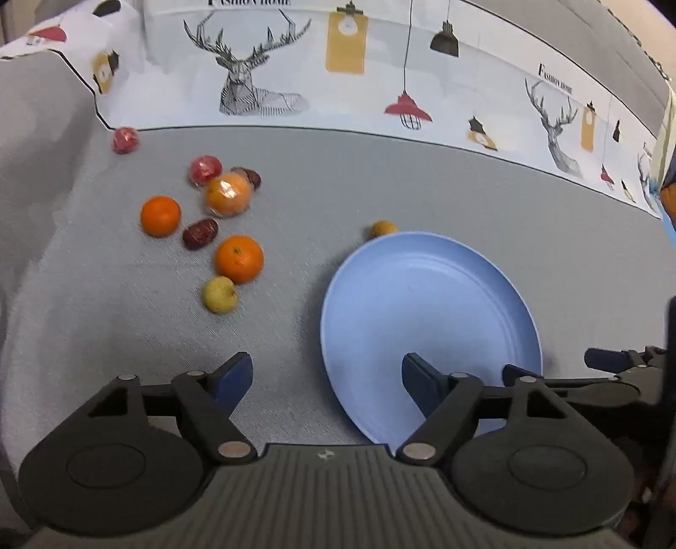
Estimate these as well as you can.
Comparing the round tangerine located at (238, 258) and the red fruit located at (125, 142), the smaller distance from the camera belongs to the round tangerine.
Edge to edge, the round tangerine located at (238, 258) spans 4 centimetres.
Measured from the camera, the smooth blue plate is 27 centimetres away.
